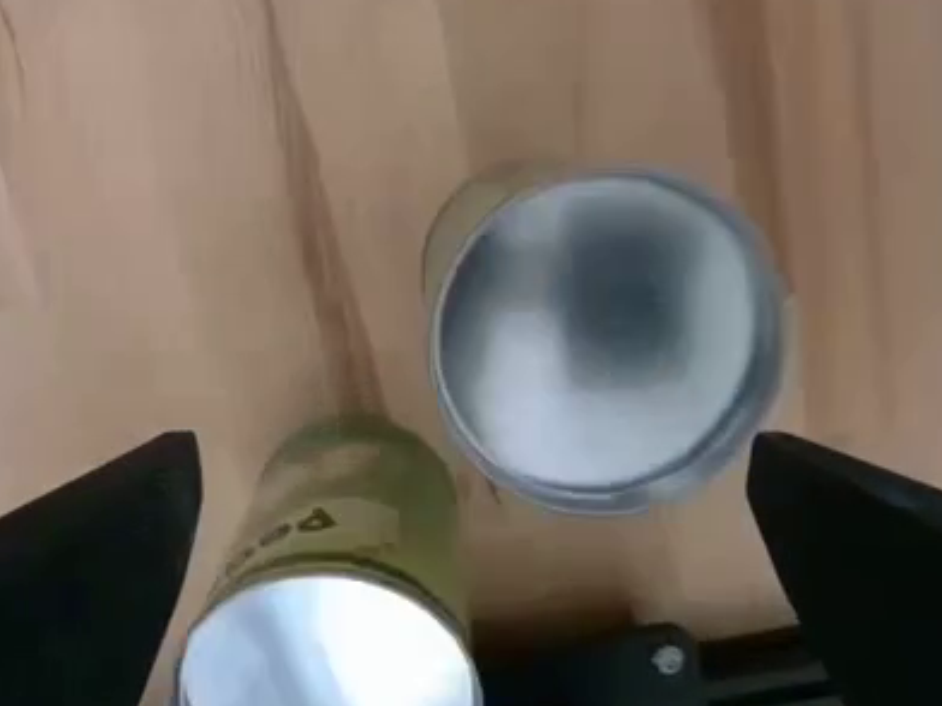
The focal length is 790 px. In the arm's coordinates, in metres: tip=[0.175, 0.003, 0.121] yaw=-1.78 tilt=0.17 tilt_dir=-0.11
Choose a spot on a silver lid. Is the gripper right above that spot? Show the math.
Silver lid: at (325, 668)
Going straight down, the gripper lands at: (477, 400)
Gap right in the picture ≈ -0.030 m
Gap up in the picture ≈ -0.058 m
Picture right, in the arm's axes = (cos(yaw), sin(yaw)) = (cos(-1.78), sin(-1.78)) = (-0.208, -0.978)
Picture up, in the arm's axes = (-sin(yaw), cos(yaw)) = (0.978, -0.208)
Move = gap right · picture right + gap up · picture up = -0.030 · (-0.208, -0.978) + (-0.058) · (0.978, -0.208) = (-0.050, 0.041) m
Goal = tip + move = (0.175, 0.003) + (-0.050, 0.041) = (0.125, 0.044) m
Distance to move = √((-0.050)² + 0.041²) = 0.065 m
Lined up (within 0.02 m)? 0.065 ≥ 0.02, so no
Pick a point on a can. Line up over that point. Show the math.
Can: at (601, 284)
Going straight down, the gripper lands at: (477, 400)
Gap right in the picture ≈ 0.020 m
Gap up in the picture ≈ 0.021 m
Picture right, in the arm's axes = (cos(yaw), sin(yaw)) = (cos(-1.78), sin(-1.78)) = (-0.208, -0.978)
Picture up, in the arm's axes = (-sin(yaw), cos(yaw)) = (0.978, -0.208)
Move = gap right · picture right + gap up · picture up = 0.020 · (-0.208, -0.978) + 0.021 · (0.978, -0.208) = (0.016, -0.024) m
Goal = tip + move = (0.175, 0.003) + (0.016, -0.024) = (0.191, -0.021) m
Distance to move = √(0.016² + (-0.024)²) = 0.029 m
Already lined up (within 0.02 m)? 0.029 ≥ 0.02, so no
